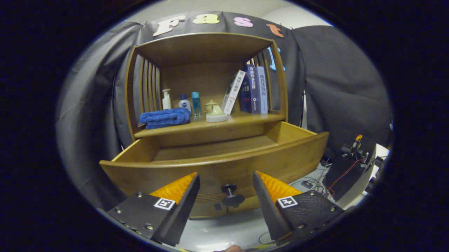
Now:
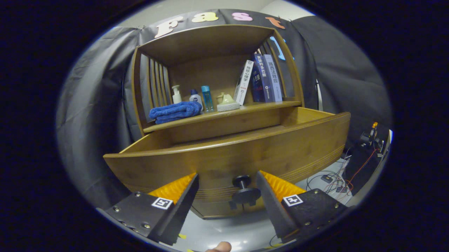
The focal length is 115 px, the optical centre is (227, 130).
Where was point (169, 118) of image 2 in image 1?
[160, 124]
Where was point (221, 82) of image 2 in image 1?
[211, 89]
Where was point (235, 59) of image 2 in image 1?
[228, 66]
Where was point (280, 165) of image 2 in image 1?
hidden
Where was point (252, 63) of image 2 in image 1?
[243, 73]
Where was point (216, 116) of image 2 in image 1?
[205, 127]
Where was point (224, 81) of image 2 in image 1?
[214, 88]
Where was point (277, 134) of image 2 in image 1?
[260, 154]
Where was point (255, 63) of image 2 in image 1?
[247, 74]
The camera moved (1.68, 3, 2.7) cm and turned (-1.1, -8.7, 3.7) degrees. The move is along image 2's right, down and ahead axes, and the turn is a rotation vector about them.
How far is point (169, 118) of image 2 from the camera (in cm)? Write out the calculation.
In image 1: (160, 124)
Lens distortion: too large to triangulate
Estimated depth ≈ 35.6 cm
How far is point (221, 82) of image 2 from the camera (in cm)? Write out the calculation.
In image 1: (211, 89)
Lens distortion: too large to triangulate
Estimated depth ≈ 61.5 cm
